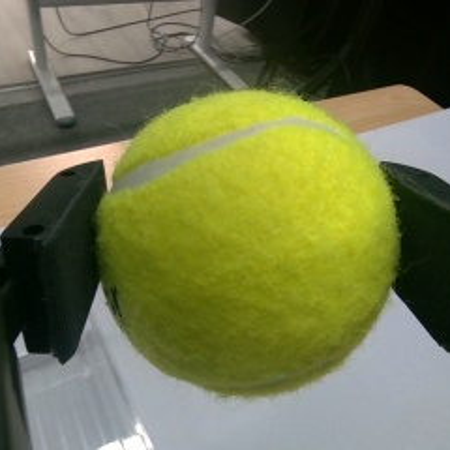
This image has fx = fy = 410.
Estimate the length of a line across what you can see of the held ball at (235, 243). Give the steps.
True size ≈ 6.7 cm
Endpoints: (98, 243), (398, 243)
Size in pixels = 398 - 98 = 300 px
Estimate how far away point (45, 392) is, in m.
0.25
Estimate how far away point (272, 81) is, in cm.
195.4
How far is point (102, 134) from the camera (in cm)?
151.2
